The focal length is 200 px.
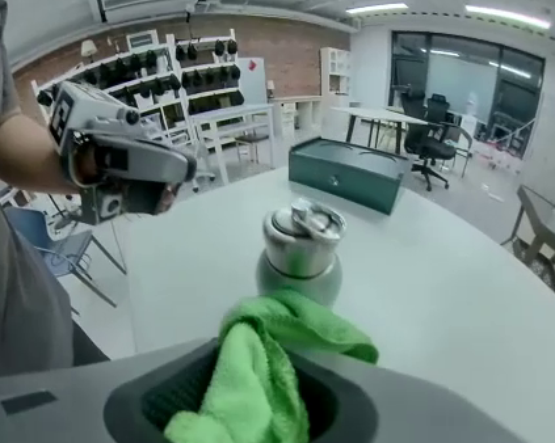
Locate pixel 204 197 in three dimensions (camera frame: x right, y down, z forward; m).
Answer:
(-0.167, -0.058, 0.435)

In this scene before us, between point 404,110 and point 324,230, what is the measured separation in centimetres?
264.4

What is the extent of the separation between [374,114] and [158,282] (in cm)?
205.6

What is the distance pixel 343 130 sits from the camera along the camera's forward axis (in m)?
4.303

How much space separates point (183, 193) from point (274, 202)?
2.057m

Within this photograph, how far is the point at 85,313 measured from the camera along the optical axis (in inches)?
34.64

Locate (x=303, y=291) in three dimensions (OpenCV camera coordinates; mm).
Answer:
(19, 49, 134)

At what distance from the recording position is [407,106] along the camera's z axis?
192.1cm

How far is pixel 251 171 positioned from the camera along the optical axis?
2.532 m

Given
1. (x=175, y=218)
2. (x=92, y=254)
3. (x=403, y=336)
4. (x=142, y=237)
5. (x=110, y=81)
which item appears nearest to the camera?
(x=403, y=336)

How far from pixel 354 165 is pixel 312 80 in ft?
16.641

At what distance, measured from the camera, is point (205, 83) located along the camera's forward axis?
264.5cm

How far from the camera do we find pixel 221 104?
300.2 centimetres

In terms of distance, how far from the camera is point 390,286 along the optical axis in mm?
240

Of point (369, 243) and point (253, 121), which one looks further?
point (253, 121)

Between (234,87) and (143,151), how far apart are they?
141.44 inches

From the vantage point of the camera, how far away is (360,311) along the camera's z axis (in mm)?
214

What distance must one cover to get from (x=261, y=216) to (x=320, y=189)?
15.6cm

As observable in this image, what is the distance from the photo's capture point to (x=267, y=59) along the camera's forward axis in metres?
3.443

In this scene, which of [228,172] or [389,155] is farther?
[228,172]

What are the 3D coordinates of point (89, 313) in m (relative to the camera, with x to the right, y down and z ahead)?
(-1.251, 0.609, 0.886)

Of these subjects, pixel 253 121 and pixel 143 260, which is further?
pixel 253 121

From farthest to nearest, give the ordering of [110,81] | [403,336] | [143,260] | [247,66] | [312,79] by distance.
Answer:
[312,79], [247,66], [110,81], [143,260], [403,336]
